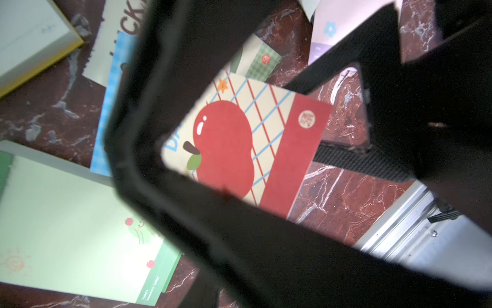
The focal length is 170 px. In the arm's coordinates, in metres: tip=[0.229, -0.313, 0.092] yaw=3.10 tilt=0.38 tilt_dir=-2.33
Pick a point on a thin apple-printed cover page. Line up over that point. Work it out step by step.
Thin apple-printed cover page: pixel (270, 125)
Where the gripper would land: (225, 192)
Offset right in the picture ~ 0.012 m
Offset up in the picture ~ 0.064 m
Picture right, in the arm's axes = (cos(yaw), sin(yaw)) = (cos(3.10), sin(3.10)) = (-0.999, 0.042)
Picture up, in the arm's axes = (-sin(yaw), cos(yaw)) = (-0.042, -0.999)
Move = offset right * picture right + offset up * picture up = 0.012 * (-0.999, 0.042) + 0.064 * (-0.042, -0.999) = (-0.015, -0.063) m
Goal = tip + move = (0.229, -0.313) + (-0.015, -0.063) = (0.214, -0.376) m
Distance to move = sqrt((-0.015)**2 + (-0.063)**2) = 0.065 m
Lined up to begin with (within 0.02 m)? 0.065 >= 0.02, so no
